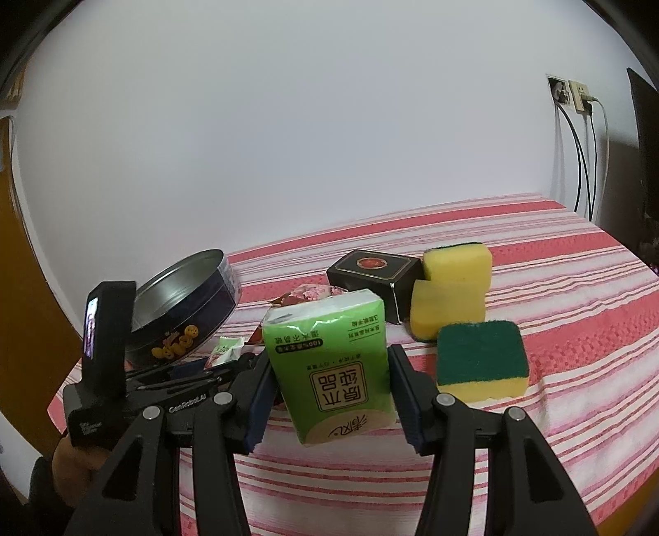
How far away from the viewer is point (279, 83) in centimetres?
37.3

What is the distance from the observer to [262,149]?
1.490 ft

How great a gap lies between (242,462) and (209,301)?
22.8 centimetres

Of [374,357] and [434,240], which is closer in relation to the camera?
[374,357]

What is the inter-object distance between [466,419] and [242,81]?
1.906 feet

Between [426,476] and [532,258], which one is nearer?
[426,476]

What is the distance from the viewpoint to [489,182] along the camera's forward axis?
1.503ft

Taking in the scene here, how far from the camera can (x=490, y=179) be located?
0.45 m

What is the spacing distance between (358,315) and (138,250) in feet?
2.58

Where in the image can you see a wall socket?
(577, 99)

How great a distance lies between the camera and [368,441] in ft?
0.49

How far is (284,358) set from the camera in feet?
0.32

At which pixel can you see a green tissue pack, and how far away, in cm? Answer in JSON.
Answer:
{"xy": [330, 363], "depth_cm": 10.1}

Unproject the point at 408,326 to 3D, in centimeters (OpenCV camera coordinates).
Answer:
(7.5, 4.1, 24.0)

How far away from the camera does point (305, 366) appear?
0.327 feet

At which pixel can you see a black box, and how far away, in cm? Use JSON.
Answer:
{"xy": [379, 276], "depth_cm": 24.5}

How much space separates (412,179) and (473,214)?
141 millimetres

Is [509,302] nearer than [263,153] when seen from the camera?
Yes

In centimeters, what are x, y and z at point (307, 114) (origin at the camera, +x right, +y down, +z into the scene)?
(-4.5, -32.4, 41.1)

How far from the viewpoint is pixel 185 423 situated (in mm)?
67
